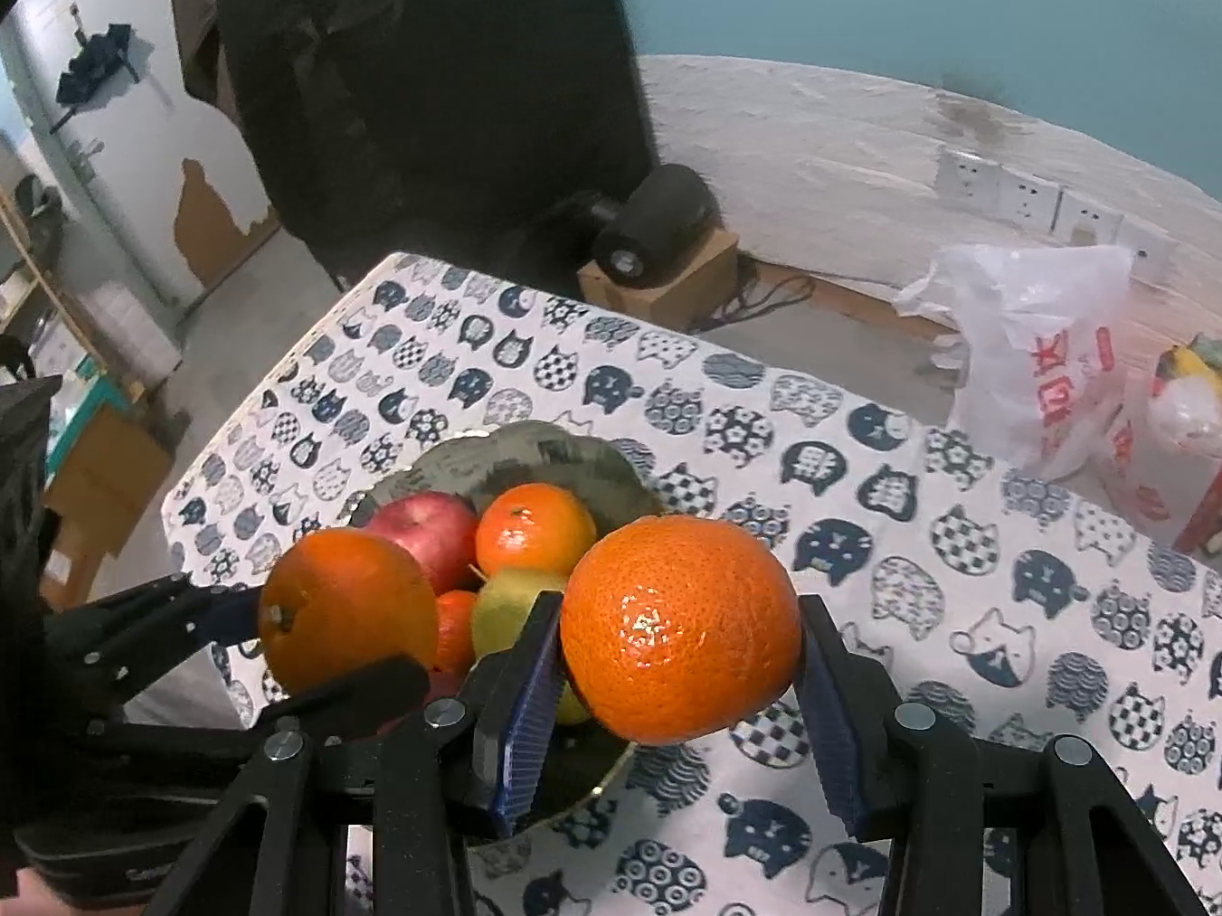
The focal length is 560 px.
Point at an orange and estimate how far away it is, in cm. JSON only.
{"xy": [677, 618], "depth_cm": 9.2}
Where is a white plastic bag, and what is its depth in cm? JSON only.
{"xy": [1039, 316], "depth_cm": 52.7}
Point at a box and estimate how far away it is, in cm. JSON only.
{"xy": [702, 287], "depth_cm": 90.0}
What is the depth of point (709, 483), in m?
0.328
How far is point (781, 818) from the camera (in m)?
0.210
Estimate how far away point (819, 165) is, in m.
0.728
